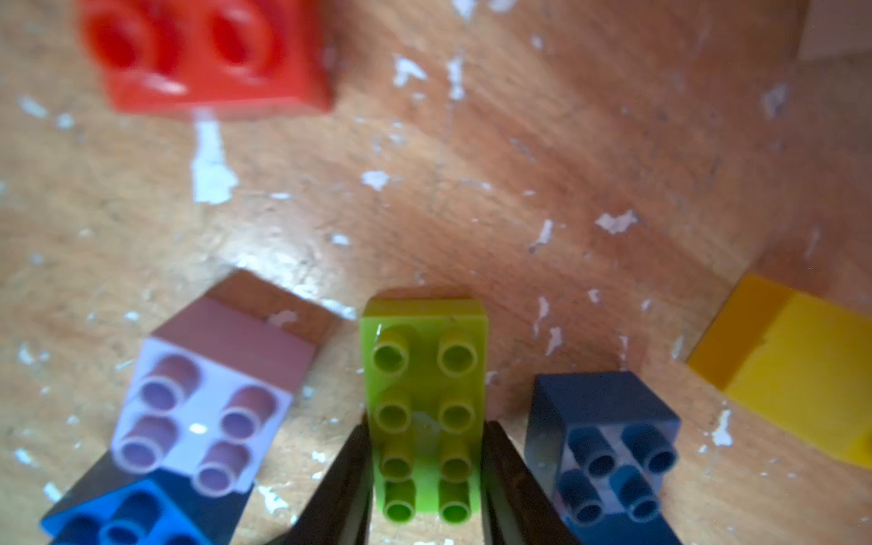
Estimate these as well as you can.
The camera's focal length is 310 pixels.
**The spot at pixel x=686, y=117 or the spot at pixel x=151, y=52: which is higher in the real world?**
spot at pixel x=151, y=52

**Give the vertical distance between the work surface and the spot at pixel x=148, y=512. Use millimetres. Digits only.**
21

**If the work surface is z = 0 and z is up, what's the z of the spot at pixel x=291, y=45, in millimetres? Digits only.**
20

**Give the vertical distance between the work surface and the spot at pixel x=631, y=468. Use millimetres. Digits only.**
19

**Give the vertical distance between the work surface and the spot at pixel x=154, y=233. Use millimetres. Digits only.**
0

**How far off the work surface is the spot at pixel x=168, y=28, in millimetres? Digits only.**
21

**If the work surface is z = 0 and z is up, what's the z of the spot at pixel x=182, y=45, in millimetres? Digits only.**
21

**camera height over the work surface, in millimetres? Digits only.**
77

